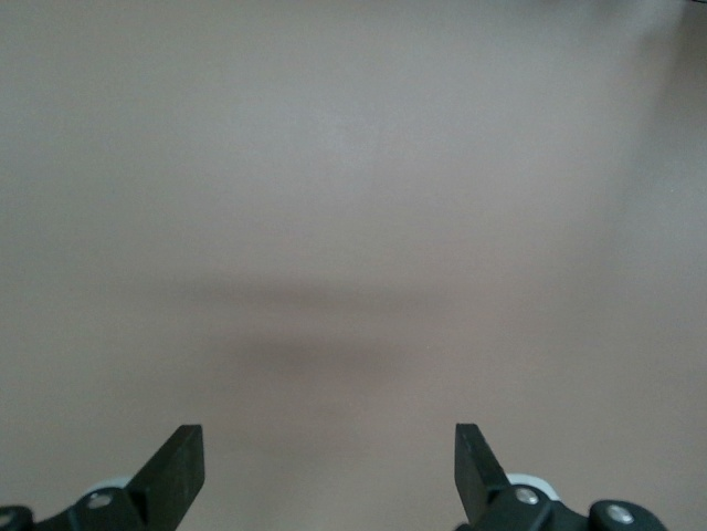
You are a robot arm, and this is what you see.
1. In this picture, how far from the camera is the spot at pixel <132, 129>? Tell me briefly.
The range from the camera to the spot at pixel <132, 129> is 50.9 centimetres.
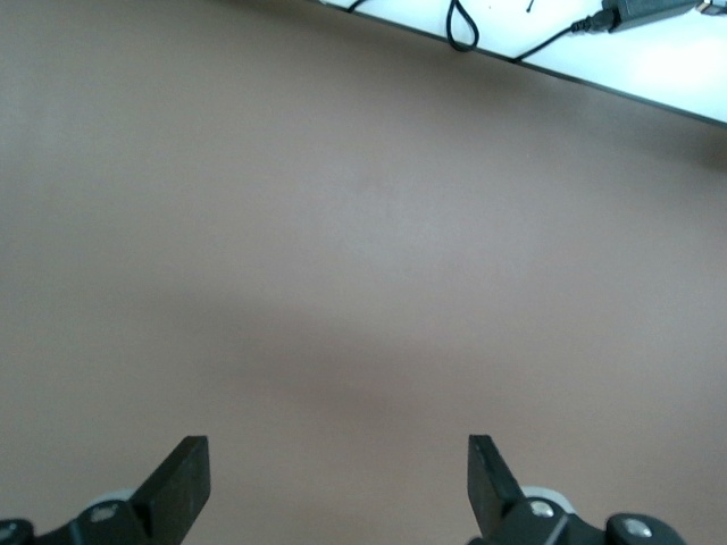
2. In this picture, how far from the camera is the spot at pixel <491, 201>? Tell me briefly.
The range from the camera to the spot at pixel <491, 201> is 55.6 centimetres.
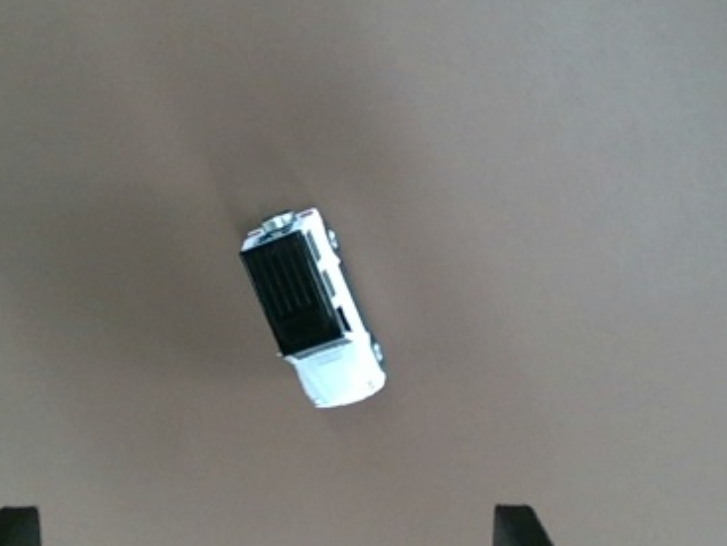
3. In this picture, how far from the camera is the spot at pixel <58, 22>? Tell me briefly.
The range from the camera to the spot at pixel <58, 22> is 48.2 centimetres.
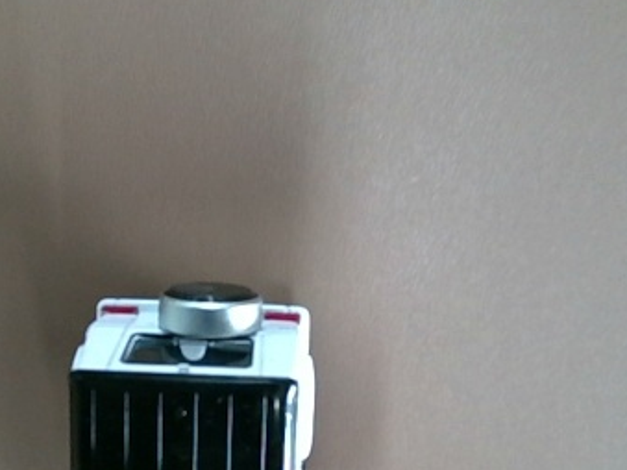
4. In this picture, how far from the camera is the spot at pixel <191, 206>? Tell me briefly.
The range from the camera to the spot at pixel <191, 206> is 16.5 centimetres.
